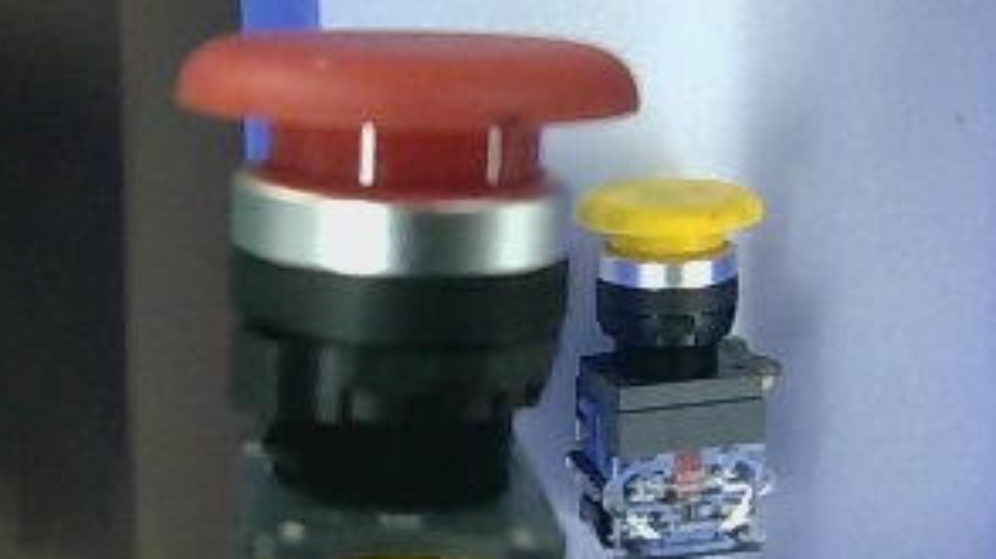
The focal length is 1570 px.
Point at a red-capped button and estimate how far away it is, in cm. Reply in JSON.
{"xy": [381, 110], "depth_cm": 12.6}
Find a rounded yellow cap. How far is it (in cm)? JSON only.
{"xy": [652, 218], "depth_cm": 32.9}
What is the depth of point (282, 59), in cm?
12.9
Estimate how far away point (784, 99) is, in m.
0.362
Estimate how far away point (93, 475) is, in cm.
37.9
